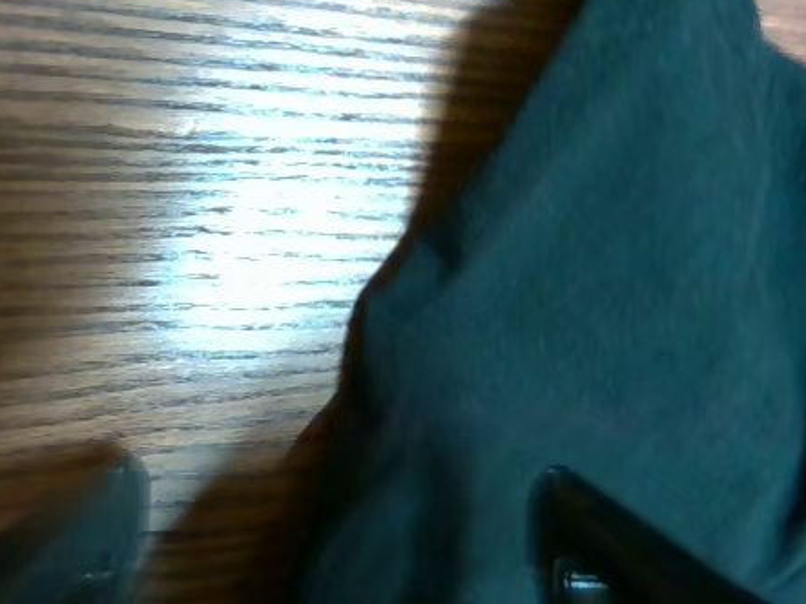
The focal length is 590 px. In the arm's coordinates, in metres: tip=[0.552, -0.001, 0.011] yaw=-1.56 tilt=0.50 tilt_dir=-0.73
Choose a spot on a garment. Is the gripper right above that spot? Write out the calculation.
Garment: pixel (642, 322)
Where the gripper would land: (305, 447)
Offset right in the picture: about 0.069 m
Offset up in the picture: about 0.022 m
Picture right, in the arm's axes = (cos(yaw), sin(yaw)) = (cos(-1.56), sin(-1.56)) = (0.011, -1.000)
Picture up, in the arm's axes = (-sin(yaw), cos(yaw)) = (1.000, 0.011)
Move = offset right * picture right + offset up * picture up = 0.069 * (0.011, -1.000) + 0.022 * (1.000, 0.011) = (0.023, -0.069) m
New position = tip + move = (0.552, -0.001) + (0.023, -0.069) = (0.575, -0.070) m
Length of the move = sqrt(0.023^2 + (-0.069)^2) = 0.073 m
Lined up (within 0.02 m)? 0.073 >= 0.02, so no
